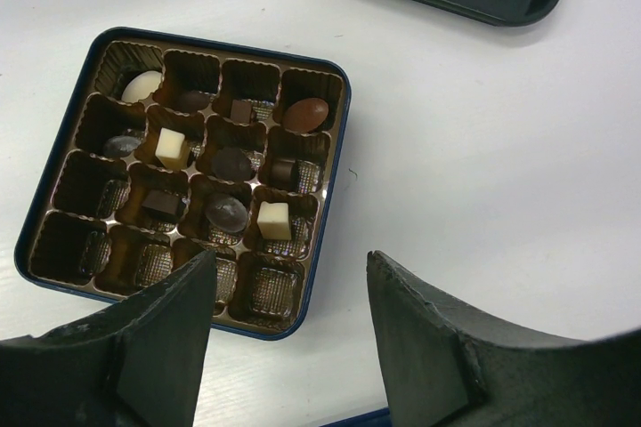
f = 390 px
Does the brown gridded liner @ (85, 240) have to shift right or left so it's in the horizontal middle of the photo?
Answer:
right
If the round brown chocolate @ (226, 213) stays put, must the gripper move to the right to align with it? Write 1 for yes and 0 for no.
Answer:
0
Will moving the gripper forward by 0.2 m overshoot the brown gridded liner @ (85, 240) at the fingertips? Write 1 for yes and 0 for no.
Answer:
1
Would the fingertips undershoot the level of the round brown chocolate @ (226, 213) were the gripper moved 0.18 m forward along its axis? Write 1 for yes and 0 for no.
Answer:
0
